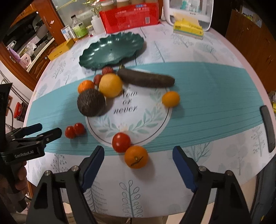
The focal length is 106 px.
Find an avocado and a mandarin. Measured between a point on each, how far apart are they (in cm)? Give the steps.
Avocado: at (91, 103), depth ≈ 18.2 cm
Mandarin: at (136, 157), depth ≈ 15.3 cm
Difference in the image plane ≈ 12.2 cm
Depth difference = 18.2 − 15.3 = 2.9 cm
Distance = √(difference in the image plane² + depth difference²) = √(12.2² + 2.9²) = 12.5 cm
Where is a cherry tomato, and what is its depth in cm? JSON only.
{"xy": [121, 142], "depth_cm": 17.3}
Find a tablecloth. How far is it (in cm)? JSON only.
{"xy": [207, 86], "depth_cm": 21.8}
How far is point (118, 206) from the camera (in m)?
0.15
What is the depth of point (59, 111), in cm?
25.4
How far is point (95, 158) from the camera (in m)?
0.09
